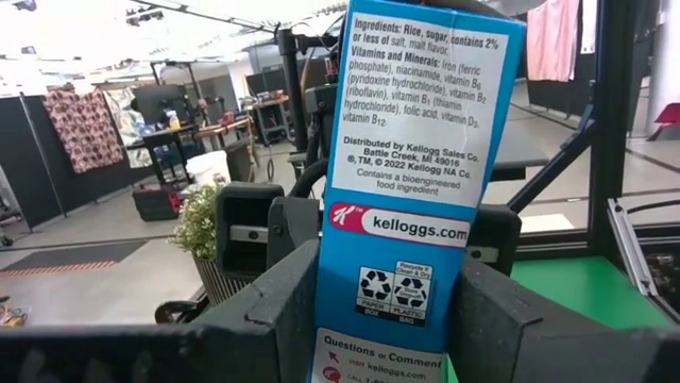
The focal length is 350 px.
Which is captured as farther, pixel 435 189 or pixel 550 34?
pixel 550 34

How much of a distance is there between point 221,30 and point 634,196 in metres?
5.392

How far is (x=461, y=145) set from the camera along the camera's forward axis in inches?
3.17

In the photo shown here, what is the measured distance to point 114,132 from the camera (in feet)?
18.046

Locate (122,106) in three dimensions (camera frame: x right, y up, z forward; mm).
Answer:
(-3504, 1394, 5426)

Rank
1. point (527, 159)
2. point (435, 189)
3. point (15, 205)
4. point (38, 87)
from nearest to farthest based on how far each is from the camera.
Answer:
point (435, 189) < point (527, 159) < point (15, 205) < point (38, 87)

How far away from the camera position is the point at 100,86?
5241mm

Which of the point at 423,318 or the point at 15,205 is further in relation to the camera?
the point at 15,205

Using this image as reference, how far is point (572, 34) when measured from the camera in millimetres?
4647

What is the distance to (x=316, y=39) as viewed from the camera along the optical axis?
109.6 cm

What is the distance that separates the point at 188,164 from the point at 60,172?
2.209m

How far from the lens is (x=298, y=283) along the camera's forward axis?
76 millimetres

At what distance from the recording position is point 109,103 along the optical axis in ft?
17.707

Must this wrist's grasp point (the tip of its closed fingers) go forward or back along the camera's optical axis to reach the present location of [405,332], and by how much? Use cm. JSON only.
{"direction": "back", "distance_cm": 2.1}

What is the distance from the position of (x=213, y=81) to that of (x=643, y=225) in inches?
214.53

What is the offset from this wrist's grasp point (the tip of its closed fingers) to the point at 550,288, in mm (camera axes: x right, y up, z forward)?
(318, -129, 429)

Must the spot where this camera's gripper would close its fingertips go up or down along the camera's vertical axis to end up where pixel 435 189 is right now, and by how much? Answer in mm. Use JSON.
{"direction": "up", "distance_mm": 20}

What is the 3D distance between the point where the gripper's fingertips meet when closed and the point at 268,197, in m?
0.123

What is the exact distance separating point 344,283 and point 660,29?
5283 millimetres

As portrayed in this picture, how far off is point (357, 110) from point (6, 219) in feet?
19.456

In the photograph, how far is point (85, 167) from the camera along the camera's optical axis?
5000mm

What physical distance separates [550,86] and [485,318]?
20.064 feet

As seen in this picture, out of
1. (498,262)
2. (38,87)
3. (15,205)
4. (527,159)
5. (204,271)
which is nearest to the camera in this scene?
(498,262)

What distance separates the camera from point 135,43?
5.039m

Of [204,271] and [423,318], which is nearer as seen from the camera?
[423,318]

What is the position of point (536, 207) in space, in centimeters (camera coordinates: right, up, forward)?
(151.1, -10.4, 267.9)

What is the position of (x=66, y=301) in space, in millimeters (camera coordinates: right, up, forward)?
(-2080, -804, 2561)
